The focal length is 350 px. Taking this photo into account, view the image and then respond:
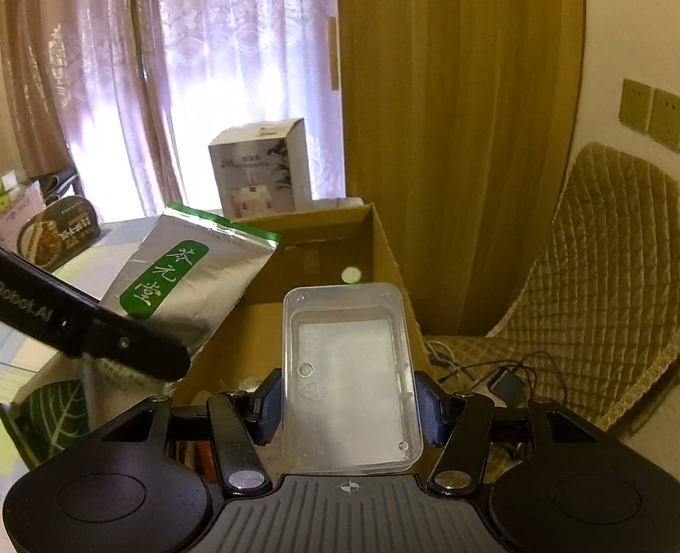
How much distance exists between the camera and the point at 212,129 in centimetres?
133.1

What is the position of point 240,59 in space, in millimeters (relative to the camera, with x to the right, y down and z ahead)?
(-400, -870, 1179)

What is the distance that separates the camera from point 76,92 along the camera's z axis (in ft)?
3.737

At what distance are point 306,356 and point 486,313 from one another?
0.865 meters

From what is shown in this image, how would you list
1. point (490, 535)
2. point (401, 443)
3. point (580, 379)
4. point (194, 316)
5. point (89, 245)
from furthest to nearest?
point (89, 245)
point (580, 379)
point (194, 316)
point (401, 443)
point (490, 535)

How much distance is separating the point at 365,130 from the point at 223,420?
624 mm

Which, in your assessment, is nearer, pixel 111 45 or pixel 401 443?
pixel 401 443

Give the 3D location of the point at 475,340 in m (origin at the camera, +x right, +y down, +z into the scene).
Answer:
(0.324, 0.151, 0.796)

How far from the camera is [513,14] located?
1.519 feet

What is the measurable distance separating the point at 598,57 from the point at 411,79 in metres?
0.394

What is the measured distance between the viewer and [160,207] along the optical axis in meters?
1.512

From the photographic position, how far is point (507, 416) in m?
0.080

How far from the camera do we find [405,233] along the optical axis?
75.3 cm

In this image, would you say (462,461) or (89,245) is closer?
(462,461)

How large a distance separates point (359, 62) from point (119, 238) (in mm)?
595

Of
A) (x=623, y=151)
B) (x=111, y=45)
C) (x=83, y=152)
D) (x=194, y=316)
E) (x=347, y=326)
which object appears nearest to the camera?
(x=347, y=326)

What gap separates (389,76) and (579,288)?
1.687 ft

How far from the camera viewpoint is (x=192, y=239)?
189mm

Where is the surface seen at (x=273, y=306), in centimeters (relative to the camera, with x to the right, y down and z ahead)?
(-8.7, 3.9, 45.5)

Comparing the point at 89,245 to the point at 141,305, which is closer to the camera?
the point at 141,305

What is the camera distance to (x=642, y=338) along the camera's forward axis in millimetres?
363

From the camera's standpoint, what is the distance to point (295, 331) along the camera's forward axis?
0.478 ft

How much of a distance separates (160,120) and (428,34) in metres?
1.199
